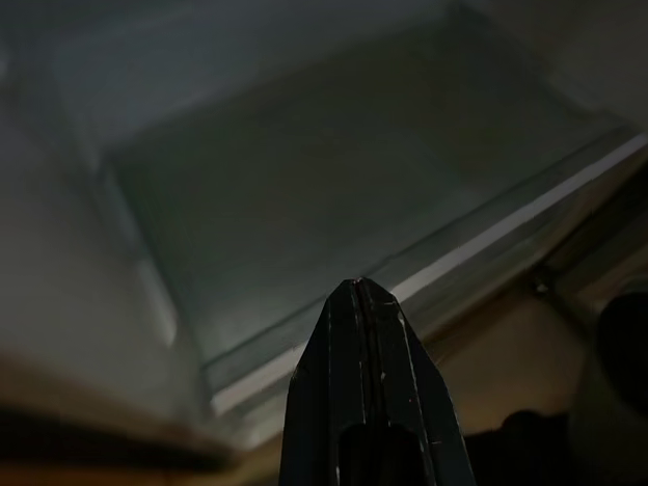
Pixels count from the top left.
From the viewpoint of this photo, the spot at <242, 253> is 11.8 in away.
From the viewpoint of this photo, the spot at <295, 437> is 2.7 in away.
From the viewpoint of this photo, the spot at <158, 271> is 11.3 in away.
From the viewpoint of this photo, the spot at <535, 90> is 15.6 in away.
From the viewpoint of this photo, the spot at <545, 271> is 22.6 in away.
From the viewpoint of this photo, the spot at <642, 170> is 15.6 in away.
